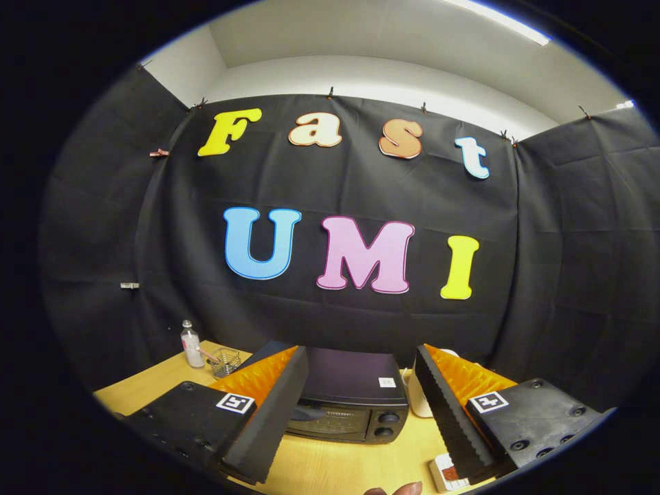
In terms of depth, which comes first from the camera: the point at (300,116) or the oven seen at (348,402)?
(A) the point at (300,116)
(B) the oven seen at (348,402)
B
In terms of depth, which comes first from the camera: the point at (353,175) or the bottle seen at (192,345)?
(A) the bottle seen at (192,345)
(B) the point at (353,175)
A
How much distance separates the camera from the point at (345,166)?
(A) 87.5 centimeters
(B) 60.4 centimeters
A
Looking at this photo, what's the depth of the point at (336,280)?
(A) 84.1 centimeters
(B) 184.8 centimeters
A
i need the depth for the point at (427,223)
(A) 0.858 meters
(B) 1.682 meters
A
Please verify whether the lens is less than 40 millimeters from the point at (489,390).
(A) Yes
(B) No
B
